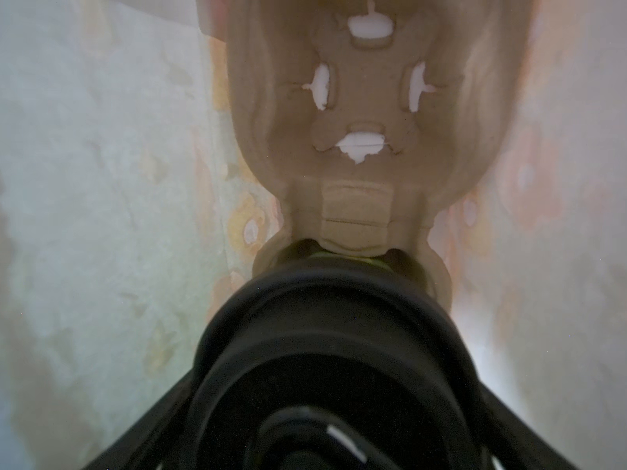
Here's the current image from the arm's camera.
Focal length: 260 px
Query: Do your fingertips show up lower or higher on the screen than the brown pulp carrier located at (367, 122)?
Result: lower
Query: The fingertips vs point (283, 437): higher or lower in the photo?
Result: higher
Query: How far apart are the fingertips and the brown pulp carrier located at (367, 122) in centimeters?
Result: around 10.0 cm
